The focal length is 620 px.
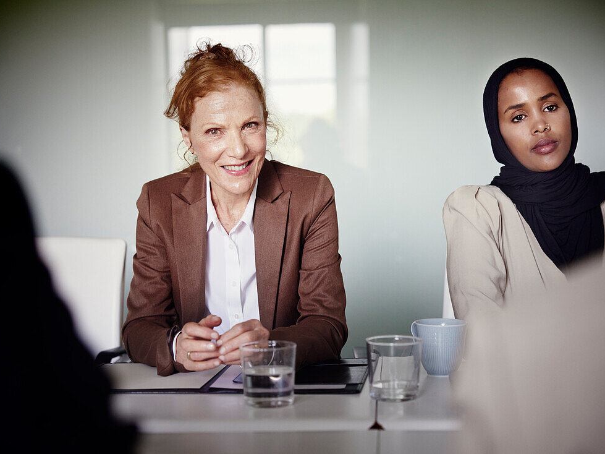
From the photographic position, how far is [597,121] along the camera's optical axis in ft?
10.2

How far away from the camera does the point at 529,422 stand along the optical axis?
1.35ft

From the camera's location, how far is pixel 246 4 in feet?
10.5

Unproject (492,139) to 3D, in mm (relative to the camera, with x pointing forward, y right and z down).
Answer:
(2171, 665, -306)

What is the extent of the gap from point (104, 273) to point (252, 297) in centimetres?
52

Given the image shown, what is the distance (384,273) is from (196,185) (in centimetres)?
164

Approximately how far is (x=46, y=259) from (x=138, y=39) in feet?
9.68

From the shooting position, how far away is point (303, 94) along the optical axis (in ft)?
10.5

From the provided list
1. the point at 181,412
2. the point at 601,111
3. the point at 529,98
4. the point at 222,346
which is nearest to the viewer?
the point at 181,412

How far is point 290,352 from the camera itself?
992 millimetres

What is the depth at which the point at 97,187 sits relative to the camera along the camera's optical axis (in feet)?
10.6

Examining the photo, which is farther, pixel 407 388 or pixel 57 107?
pixel 57 107

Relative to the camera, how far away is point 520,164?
2.12 m

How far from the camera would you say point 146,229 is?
164 centimetres

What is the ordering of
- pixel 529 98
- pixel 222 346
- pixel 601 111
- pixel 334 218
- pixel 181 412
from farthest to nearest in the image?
pixel 601 111
pixel 529 98
pixel 334 218
pixel 222 346
pixel 181 412

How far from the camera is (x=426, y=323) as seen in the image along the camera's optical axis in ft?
3.98

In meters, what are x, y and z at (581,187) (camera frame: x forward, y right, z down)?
(2.07, 0.93, -0.13)

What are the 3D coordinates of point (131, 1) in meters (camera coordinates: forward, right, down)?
(3.20, -0.88, -1.16)

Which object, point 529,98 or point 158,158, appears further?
point 158,158

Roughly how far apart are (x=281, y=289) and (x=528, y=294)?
1.24 m

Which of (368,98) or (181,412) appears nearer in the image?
(181,412)

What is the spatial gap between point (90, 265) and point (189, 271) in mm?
493

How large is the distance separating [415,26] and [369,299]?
4.54ft
